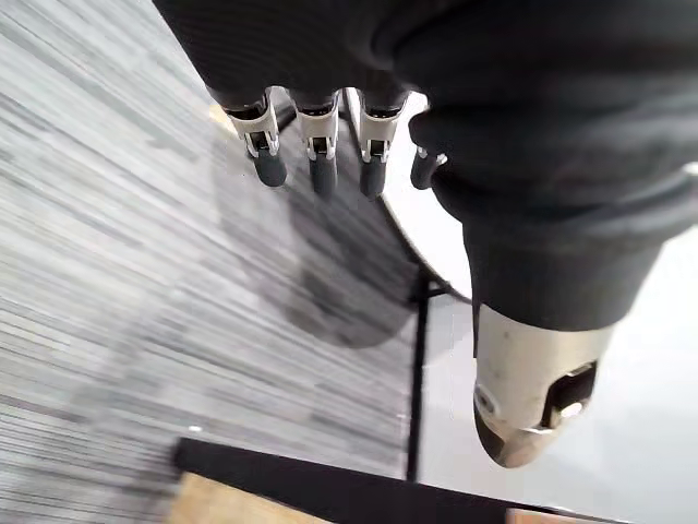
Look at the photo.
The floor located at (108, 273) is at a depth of 60.1 centimetres.
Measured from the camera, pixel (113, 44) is 66.7 centimetres away.
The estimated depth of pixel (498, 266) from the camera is 7.4 centimetres.
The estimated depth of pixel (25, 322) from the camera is 51.7 centimetres.
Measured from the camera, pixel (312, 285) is 88.3 centimetres away.
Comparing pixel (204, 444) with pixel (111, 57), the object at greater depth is pixel (111, 57).
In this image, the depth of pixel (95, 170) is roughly 61.5 centimetres.
